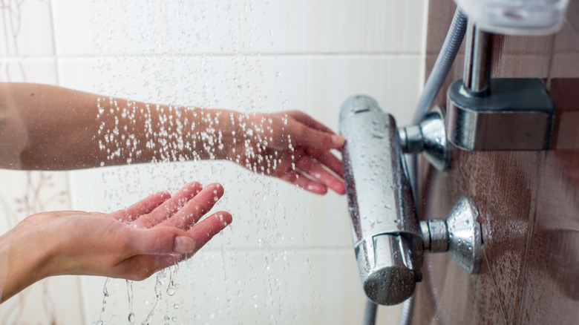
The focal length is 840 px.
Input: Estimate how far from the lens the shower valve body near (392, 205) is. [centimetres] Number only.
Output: 93.8
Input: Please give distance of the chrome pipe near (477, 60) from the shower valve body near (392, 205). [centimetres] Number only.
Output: 26.1
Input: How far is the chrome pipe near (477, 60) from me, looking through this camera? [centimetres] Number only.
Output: 72.0
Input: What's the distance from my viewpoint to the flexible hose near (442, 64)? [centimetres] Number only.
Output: 98.2
